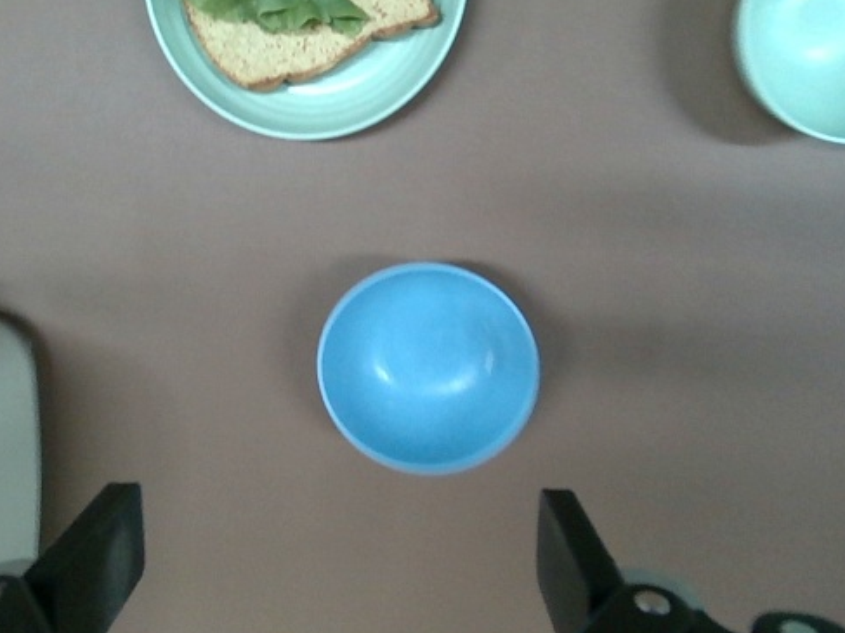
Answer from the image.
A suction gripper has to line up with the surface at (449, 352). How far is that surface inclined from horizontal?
around 6 degrees

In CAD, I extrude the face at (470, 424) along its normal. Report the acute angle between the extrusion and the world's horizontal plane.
around 43 degrees

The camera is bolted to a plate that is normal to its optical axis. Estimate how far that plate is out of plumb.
around 75 degrees

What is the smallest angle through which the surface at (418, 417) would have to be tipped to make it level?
around 34 degrees

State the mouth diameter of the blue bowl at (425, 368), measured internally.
around 5 inches

